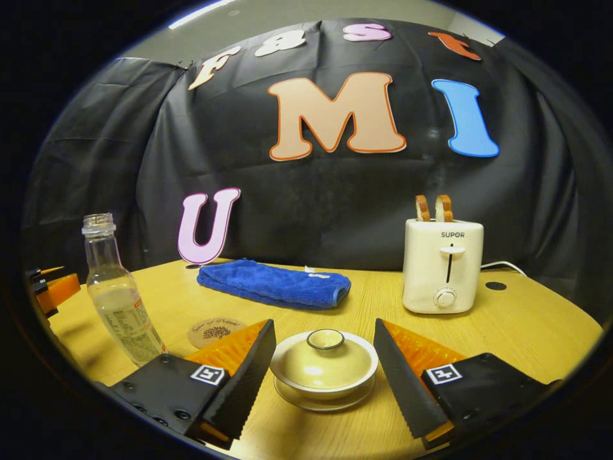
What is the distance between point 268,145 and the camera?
630 mm

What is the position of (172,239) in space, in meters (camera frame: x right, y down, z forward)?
(-0.617, 0.046, 0.792)

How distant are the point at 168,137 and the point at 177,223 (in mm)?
510

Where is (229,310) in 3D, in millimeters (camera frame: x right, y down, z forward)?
(-149, 171, 342)

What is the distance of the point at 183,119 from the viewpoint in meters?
0.765

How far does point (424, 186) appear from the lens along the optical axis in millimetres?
506

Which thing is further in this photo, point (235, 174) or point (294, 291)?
point (235, 174)

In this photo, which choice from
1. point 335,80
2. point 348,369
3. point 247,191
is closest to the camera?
point 348,369

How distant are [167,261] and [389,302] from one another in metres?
0.927

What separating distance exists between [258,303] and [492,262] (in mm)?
673

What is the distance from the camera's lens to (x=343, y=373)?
0.374 feet

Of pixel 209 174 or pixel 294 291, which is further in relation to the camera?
pixel 209 174

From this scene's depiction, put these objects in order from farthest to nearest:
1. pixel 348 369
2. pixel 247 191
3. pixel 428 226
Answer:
pixel 247 191 > pixel 428 226 > pixel 348 369

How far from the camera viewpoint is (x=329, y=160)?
0.574m

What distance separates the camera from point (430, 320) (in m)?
0.264

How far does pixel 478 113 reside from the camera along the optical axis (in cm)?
36.5

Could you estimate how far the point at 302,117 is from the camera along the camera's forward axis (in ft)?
1.789

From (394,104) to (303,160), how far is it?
0.348 m

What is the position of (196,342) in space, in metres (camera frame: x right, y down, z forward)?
(-0.163, 0.178, 0.220)

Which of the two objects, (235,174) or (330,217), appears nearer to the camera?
(330,217)

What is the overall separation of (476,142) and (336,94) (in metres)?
0.460

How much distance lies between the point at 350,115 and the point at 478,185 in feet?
1.469

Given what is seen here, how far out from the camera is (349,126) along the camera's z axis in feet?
1.711
